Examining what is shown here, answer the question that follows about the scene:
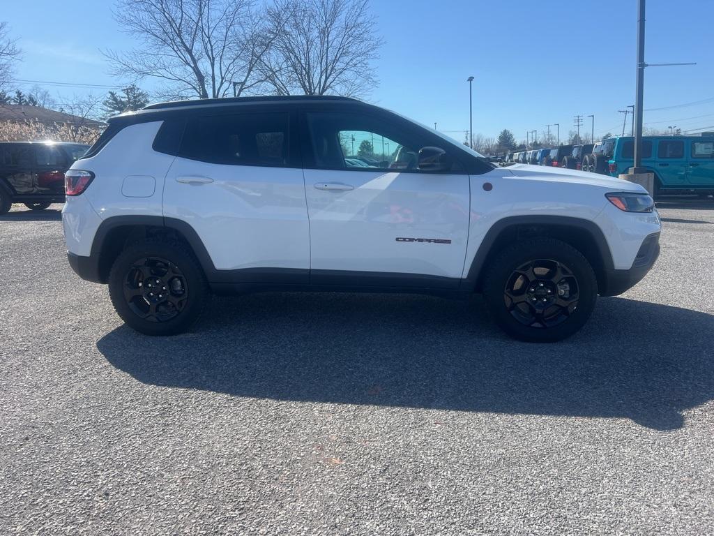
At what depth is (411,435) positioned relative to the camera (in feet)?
9.89

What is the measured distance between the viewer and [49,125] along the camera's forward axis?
3550 centimetres

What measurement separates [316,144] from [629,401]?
112 inches

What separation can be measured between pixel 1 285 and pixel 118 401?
4.01 metres

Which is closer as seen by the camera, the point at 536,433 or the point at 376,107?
the point at 536,433

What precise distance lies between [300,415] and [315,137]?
2218mm

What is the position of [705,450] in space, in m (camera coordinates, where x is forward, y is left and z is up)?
(2.84, -1.77, -0.92)

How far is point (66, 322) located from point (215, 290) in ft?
5.12

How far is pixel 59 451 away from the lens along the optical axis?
2879 mm

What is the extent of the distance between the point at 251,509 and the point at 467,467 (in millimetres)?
1037

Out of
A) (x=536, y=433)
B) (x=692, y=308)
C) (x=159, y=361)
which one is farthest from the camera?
(x=692, y=308)

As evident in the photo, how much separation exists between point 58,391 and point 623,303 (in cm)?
492

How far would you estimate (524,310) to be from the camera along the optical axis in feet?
14.2

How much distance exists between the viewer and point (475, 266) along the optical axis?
4.27 metres

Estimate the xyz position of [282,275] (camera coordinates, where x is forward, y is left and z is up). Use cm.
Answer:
(439, 58, -6)

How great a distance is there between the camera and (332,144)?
4414mm

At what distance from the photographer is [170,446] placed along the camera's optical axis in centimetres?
292

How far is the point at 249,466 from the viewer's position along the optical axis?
2.73 metres

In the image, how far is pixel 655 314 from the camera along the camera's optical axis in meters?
5.14

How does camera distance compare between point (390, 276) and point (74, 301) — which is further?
point (74, 301)

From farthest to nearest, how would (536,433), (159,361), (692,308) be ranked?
(692,308), (159,361), (536,433)

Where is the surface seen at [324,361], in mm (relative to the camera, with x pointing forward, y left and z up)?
(4043, 234, -671)

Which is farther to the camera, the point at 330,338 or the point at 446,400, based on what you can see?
the point at 330,338
